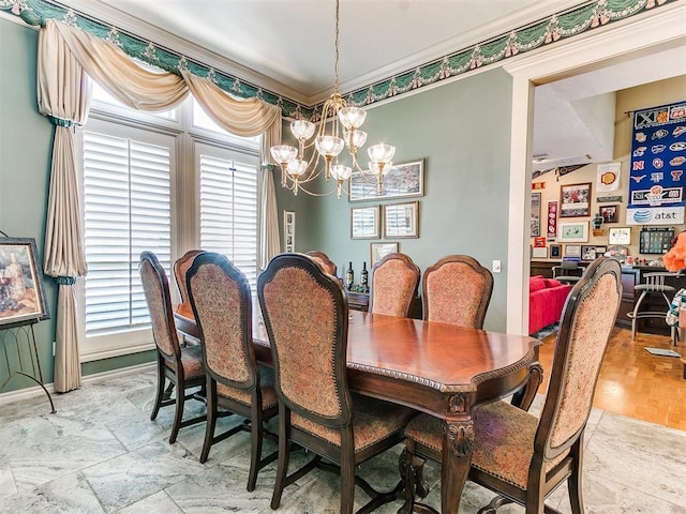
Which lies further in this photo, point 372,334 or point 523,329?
point 523,329

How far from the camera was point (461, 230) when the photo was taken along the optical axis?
139 inches

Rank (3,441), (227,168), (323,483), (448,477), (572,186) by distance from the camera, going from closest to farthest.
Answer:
(448,477), (323,483), (3,441), (227,168), (572,186)

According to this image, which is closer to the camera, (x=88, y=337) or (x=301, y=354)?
(x=301, y=354)

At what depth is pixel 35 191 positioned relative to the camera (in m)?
2.82

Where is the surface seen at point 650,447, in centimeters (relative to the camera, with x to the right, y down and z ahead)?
(192, 119, 219)

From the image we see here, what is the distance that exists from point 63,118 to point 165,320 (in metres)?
2.04

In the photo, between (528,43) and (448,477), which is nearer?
(448,477)

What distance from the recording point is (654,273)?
5102 mm

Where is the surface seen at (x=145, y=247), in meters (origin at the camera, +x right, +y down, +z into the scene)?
(-1.94, -0.09, 3.43)

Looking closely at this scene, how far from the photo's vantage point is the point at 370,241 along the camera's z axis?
4301mm

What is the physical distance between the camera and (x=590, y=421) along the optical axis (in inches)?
99.9

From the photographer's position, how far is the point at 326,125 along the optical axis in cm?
480

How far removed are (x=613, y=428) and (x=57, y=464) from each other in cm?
352

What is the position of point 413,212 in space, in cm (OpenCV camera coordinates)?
(78, -49, 388)

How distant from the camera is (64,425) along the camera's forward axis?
2.39 m

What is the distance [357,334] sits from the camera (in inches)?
76.8

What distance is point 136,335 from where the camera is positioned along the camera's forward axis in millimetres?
3398

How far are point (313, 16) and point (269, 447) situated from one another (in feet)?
11.3

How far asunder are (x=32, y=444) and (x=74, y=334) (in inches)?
39.3

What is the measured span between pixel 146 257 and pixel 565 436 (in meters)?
2.34

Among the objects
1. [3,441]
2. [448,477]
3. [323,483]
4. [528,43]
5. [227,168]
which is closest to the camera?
[448,477]

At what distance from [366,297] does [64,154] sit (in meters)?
2.99
